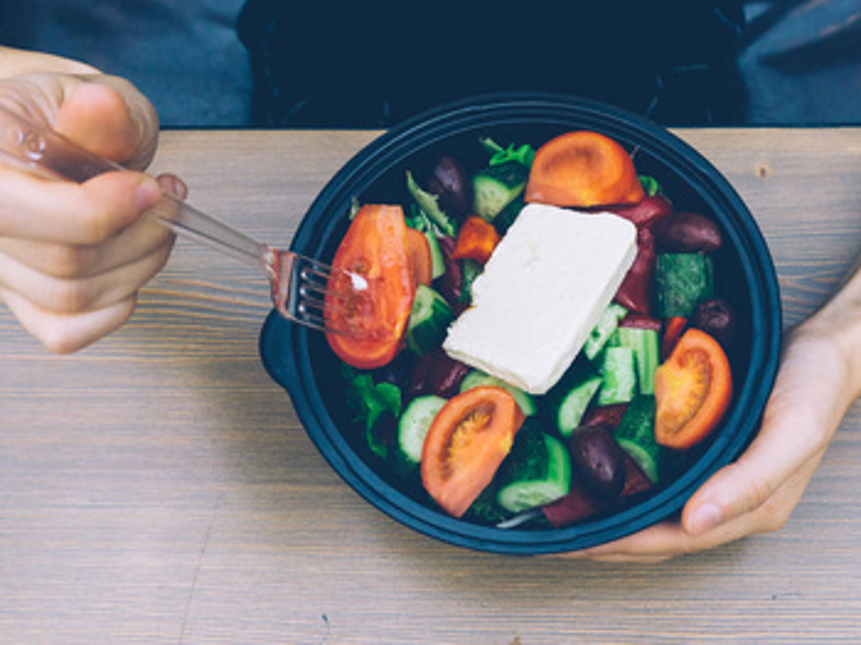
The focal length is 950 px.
10 millimetres of clearance, enough for the tomato slice @ (370, 289)? (Y/N) N
width of the navy blue bowl, in mm? No need to be exact. Don't use digits. one hundred ninety-three millimetres
Does the black olive @ (599, 461) measure less than 7 millimetres from side to side? (Y/N) N
If you measured straight from the white feta cheese block @ (542, 294) to the black olive @ (599, 461) with a ruler, what would you get, in mm? No need to be exact. Don't use digits. sixty-seven millimetres
